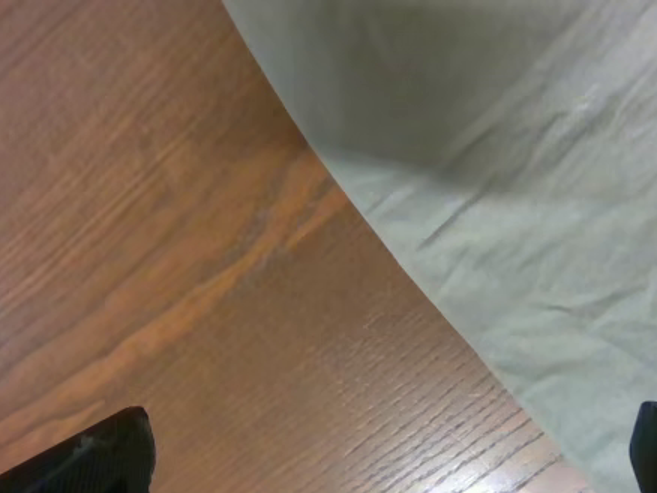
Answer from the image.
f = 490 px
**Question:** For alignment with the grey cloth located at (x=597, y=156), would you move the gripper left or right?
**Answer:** The grey cloth located at (x=597, y=156)? right.

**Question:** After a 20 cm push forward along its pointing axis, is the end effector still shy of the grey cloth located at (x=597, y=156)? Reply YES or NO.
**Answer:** NO

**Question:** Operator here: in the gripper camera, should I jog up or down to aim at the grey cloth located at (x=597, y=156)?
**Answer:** Direction: up.

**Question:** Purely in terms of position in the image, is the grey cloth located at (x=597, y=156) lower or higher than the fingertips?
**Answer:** The grey cloth located at (x=597, y=156) is higher in the image.

